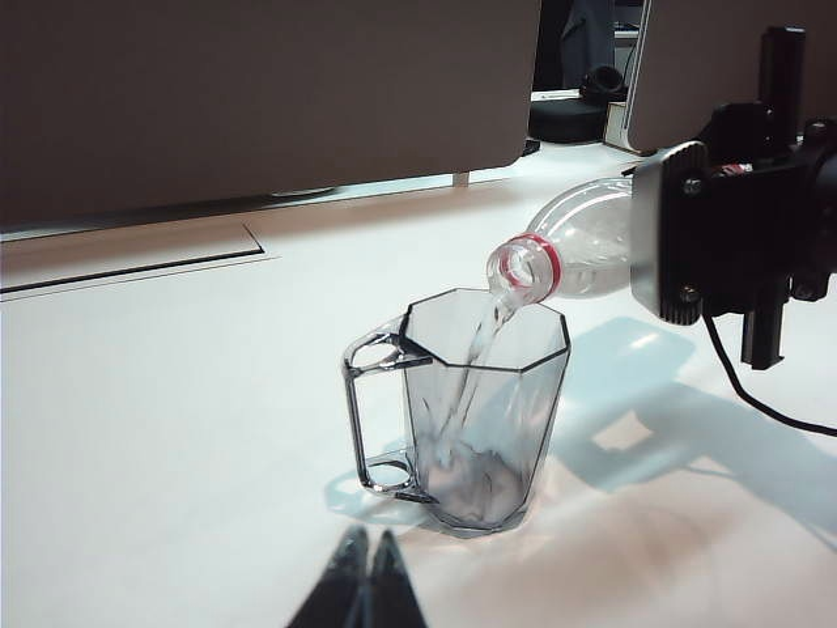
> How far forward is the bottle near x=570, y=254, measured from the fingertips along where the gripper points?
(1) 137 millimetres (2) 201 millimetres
2
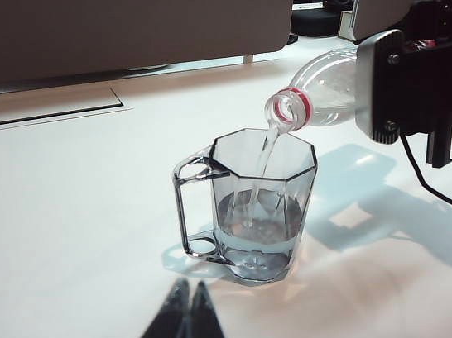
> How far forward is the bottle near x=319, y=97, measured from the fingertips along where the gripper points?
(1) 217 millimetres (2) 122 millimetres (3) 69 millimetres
1
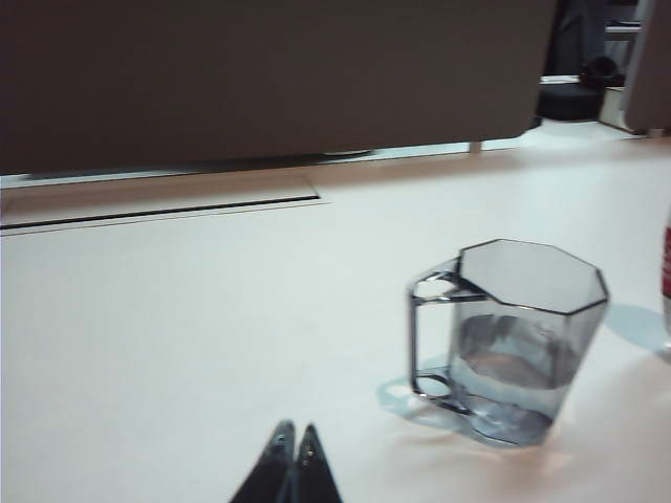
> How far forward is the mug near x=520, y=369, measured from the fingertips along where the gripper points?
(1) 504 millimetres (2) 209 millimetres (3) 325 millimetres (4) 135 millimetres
4
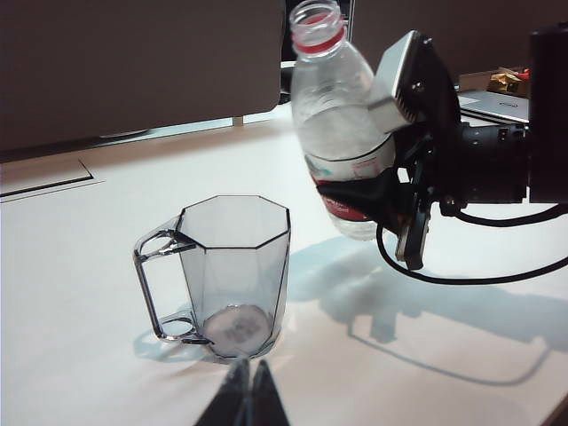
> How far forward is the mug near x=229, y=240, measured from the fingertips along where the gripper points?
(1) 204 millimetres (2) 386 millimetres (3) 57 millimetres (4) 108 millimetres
1
